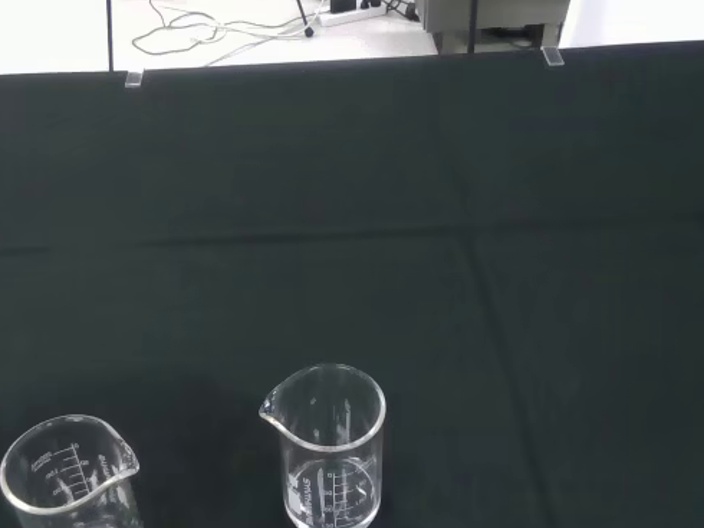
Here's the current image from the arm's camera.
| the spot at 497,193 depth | 0.851 m. |
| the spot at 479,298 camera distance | 0.737 m. |
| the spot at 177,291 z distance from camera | 0.745 m. |
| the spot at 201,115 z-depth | 0.966 m. |
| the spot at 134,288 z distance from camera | 0.748 m. |
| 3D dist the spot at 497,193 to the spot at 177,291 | 0.321 m. |
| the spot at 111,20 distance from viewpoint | 2.697 m. |
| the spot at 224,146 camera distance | 0.920 m. |
